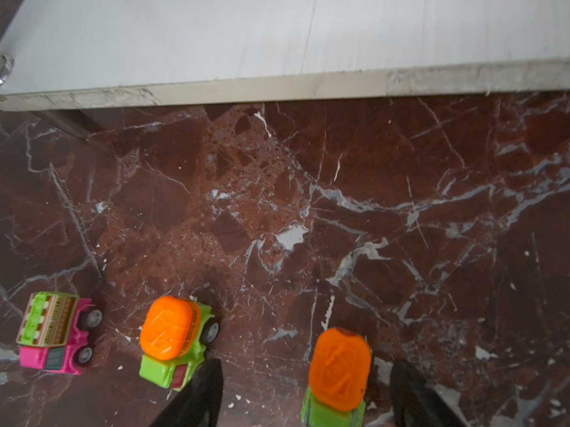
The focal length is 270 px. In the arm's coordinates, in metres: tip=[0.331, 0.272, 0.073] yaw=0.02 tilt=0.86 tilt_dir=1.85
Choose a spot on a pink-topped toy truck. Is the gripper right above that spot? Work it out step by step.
Pink-topped toy truck: pixel (60, 318)
Going straight down, the gripper lands at: (318, 361)
Error right in the image ≈ -0.170 m
Error up in the image ≈ 0.018 m
Image right, in the arm's axes = (cos(yaw), sin(yaw)) = (cos(0.02), sin(0.02)) = (1.000, 0.020)
Image up, in the arm's axes = (-sin(yaw), cos(yaw)) = (-0.020, 1.000)
Move = error right · image right + error up · image up = -0.170 · (1.000, 0.020) + 0.018 · (-0.020, 1.000) = (-0.170, 0.015) m
Goal = tip + move = (0.331, 0.272) + (-0.170, 0.015) = (0.161, 0.287) m
Distance to move = √((-0.170)² + 0.015²) = 0.171 m
Lined up (within 0.02 m)? 0.171 ≥ 0.02, so no
